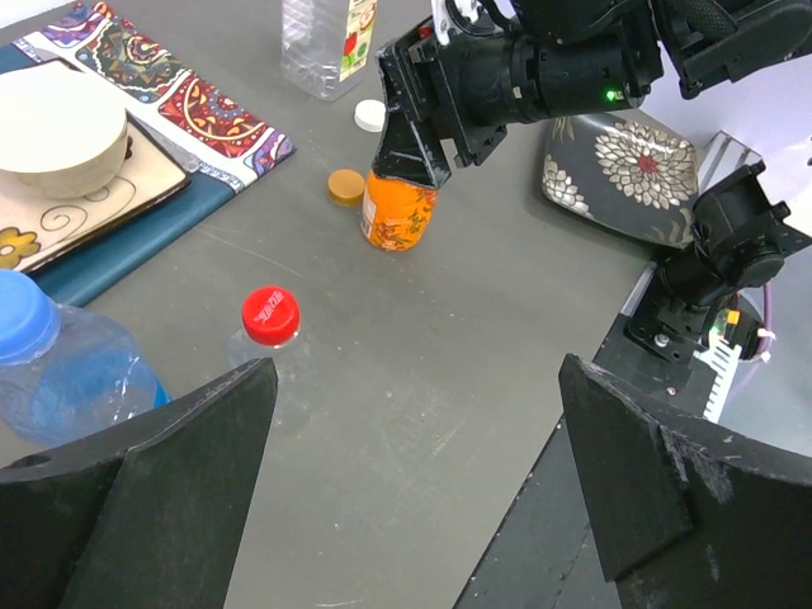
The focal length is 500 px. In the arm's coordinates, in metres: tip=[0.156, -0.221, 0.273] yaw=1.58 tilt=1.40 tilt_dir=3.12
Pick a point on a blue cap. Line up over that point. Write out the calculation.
Blue cap: at (29, 314)
Going straight down, the gripper lands at: (349, 503)
Gap right in the image ≈ -0.135 m
Gap up in the image ≈ 0.027 m
Image right, in the arm's axes = (cos(yaw), sin(yaw)) = (cos(1.58), sin(1.58)) = (-0.009, 1.000)
Image up, in the arm's axes = (-sin(yaw), cos(yaw)) = (-1.000, -0.009)
Move = gap right × image right + gap up × image up = -0.135 × (-0.009, 1.000) + 0.027 × (-1.000, -0.009) = (-0.026, -0.135) m
New position = tip + move = (0.156, -0.221) + (-0.026, -0.135) = (0.130, -0.356) m
Distance to move = √((-0.026)² + (-0.135)²) = 0.137 m
Lined up to begin with (within 0.02 m)? 0.137 ≥ 0.02, so no
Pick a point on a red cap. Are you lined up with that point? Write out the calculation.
Red cap: at (272, 316)
Going straight down, the gripper lands at: (349, 503)
Gap right in the image ≈ -0.057 m
Gap up in the image ≈ 0.068 m
Image right, in the arm's axes = (cos(yaw), sin(yaw)) = (cos(1.58), sin(1.58)) = (-0.009, 1.000)
Image up, in the arm's axes = (-sin(yaw), cos(yaw)) = (-1.000, -0.009)
Move = gap right × image right + gap up × image up = -0.057 × (-0.009, 1.000) + 0.068 × (-1.000, -0.009) = (-0.067, -0.058) m
New position = tip + move = (0.156, -0.221) + (-0.067, -0.058) = (0.089, -0.279) m
Distance to move = √((-0.067)² + (-0.058)²) = 0.089 m
Lined up (within 0.02 m)? 0.089 ≥ 0.02, so no
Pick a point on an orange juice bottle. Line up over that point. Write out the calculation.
Orange juice bottle: at (399, 208)
Going straight down, the gripper lands at: (349, 503)
Gap right in the image ≈ 0.021 m
Gap up in the image ≈ 0.232 m
Image right, in the arm's axes = (cos(yaw), sin(yaw)) = (cos(1.58), sin(1.58)) = (-0.009, 1.000)
Image up, in the arm's axes = (-sin(yaw), cos(yaw)) = (-1.000, -0.009)
Move = gap right × image right + gap up × image up = 0.021 × (-0.009, 1.000) + 0.232 × (-1.000, -0.009) = (-0.232, 0.019) m
New position = tip + move = (0.156, -0.221) + (-0.232, 0.019) = (-0.076, -0.202) m
Distance to move = √((-0.232)² + 0.019²) = 0.233 m
Lined up to begin with (within 0.02 m)? 0.233 ≥ 0.02, so no
